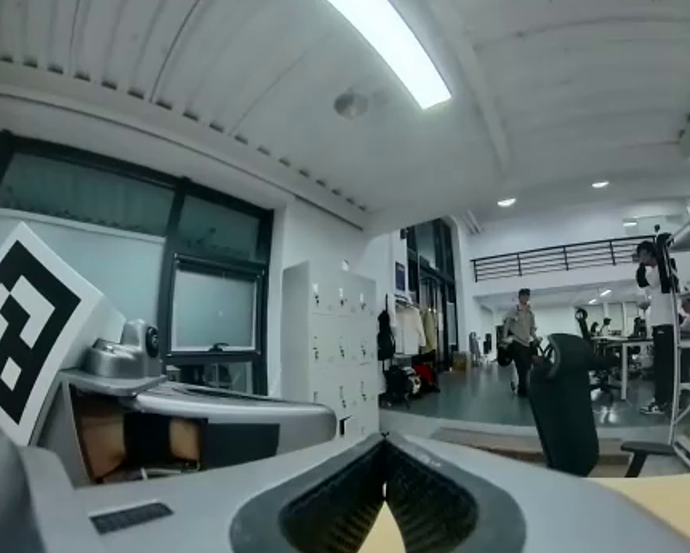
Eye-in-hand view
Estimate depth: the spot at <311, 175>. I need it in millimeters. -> Looks like 2520 mm.
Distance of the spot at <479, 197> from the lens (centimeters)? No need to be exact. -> Approximately 223 cm.
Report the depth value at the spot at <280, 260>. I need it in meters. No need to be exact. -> Close to 2.29 m.
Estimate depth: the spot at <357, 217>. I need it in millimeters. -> Maybe 3104 mm.
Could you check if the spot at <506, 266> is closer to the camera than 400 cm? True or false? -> false
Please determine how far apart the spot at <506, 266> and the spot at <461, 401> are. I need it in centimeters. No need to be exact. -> Best guess: 361 cm.
